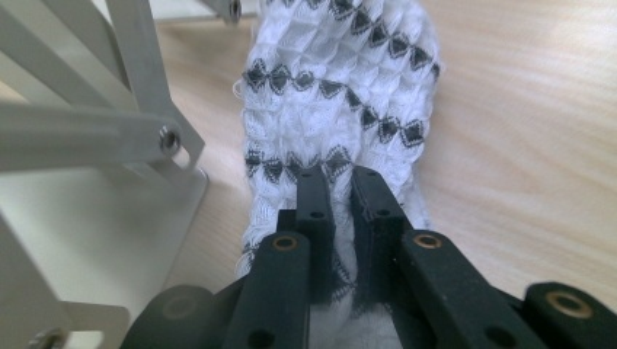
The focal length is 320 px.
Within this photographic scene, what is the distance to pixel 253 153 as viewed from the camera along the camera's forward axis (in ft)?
0.41

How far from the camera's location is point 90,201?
0.15m

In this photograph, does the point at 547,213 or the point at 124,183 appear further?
the point at 124,183

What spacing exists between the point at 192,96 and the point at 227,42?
0.136ft

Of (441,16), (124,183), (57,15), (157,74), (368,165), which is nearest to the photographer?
(57,15)

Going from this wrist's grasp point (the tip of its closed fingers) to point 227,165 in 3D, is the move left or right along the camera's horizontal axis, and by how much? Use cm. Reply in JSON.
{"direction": "left", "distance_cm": 4.8}

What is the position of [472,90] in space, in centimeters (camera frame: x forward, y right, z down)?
(15.6, 8.1, -4.1)

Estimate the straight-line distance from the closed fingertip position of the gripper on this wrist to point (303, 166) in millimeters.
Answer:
14

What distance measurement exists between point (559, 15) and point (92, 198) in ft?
0.86

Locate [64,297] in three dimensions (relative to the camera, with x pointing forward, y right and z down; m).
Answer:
(0.135, -0.105, 0.053)

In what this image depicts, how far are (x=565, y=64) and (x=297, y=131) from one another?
0.470 feet

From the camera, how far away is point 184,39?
19.3 centimetres

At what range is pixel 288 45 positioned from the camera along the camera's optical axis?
117 millimetres

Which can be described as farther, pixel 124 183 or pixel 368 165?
pixel 124 183

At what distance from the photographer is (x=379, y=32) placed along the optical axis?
0.410 feet

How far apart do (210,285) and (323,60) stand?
0.336 ft

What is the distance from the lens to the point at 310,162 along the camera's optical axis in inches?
4.33

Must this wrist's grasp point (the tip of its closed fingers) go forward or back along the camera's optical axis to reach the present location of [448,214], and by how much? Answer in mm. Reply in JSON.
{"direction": "forward", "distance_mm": 20}

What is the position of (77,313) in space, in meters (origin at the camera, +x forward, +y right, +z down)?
(0.078, -0.057, 0.035)

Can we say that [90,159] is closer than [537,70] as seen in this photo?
Yes

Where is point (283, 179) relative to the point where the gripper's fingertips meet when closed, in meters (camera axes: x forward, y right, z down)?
(0.003, -0.018, -0.005)

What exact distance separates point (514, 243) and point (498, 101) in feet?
0.23

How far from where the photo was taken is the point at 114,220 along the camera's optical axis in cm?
14.8

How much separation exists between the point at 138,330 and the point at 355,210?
58mm

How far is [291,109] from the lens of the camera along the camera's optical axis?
0.12m

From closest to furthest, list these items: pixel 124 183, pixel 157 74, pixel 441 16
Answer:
1. pixel 157 74
2. pixel 124 183
3. pixel 441 16

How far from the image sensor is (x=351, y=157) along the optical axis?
0.349ft
